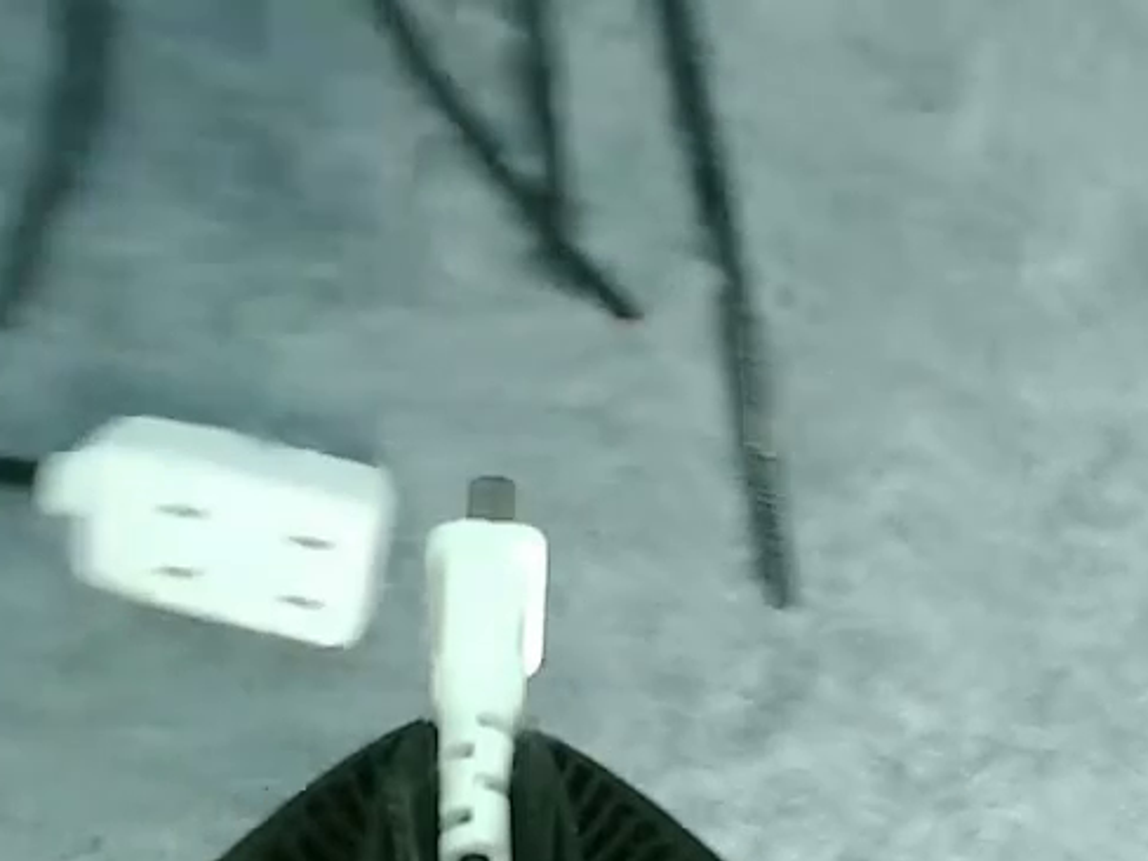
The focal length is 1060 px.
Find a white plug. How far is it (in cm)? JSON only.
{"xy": [210, 523], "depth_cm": 18.0}
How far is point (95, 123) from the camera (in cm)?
16.6
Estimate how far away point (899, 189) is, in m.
0.17
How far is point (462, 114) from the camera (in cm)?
16.7
